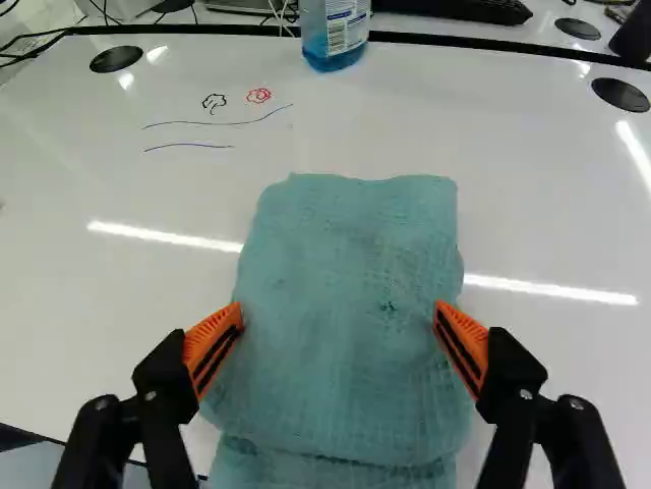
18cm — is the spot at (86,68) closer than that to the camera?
no
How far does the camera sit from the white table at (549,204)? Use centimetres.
25.5cm
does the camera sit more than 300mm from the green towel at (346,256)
no
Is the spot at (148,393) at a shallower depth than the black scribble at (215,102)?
yes
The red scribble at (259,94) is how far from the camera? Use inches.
13.8in
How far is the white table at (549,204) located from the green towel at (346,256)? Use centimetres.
23.9cm
